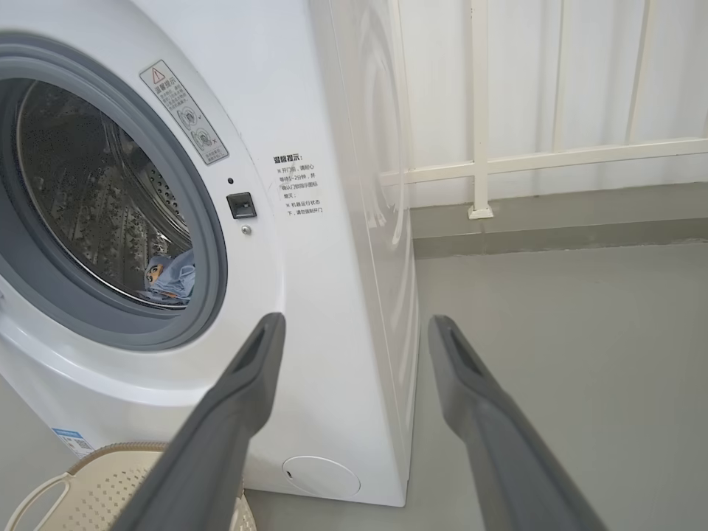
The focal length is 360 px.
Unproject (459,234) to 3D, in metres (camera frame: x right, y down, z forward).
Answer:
(0.304, -0.087, 1.045)

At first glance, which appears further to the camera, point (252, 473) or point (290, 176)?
point (252, 473)

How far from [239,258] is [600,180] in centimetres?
117.0

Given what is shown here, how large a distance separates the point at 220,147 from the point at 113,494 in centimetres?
55.1

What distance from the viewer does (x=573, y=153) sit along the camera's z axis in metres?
0.990

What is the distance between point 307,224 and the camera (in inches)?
11.21

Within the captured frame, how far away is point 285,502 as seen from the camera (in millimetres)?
524

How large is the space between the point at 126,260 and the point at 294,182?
395 mm

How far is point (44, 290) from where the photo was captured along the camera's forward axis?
16.69 inches

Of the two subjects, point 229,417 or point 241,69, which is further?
point 241,69

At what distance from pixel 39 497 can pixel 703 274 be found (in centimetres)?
131.3

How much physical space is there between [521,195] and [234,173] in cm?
108.5

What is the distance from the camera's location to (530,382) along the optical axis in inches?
25.53

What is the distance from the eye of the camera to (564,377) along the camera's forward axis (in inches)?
25.37

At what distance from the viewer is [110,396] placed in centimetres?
46.7

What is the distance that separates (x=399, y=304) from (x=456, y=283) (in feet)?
1.755

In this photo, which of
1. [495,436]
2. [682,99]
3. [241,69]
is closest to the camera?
[495,436]

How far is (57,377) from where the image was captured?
1.542ft

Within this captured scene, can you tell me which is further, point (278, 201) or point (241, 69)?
point (278, 201)

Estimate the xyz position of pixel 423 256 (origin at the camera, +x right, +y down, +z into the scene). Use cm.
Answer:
(21.1, -2.7, 109.8)

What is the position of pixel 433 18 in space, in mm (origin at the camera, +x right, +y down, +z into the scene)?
(198, -616, 889)

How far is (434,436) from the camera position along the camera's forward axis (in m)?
0.582

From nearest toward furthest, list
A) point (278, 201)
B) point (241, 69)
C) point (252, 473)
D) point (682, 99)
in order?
point (241, 69), point (278, 201), point (252, 473), point (682, 99)
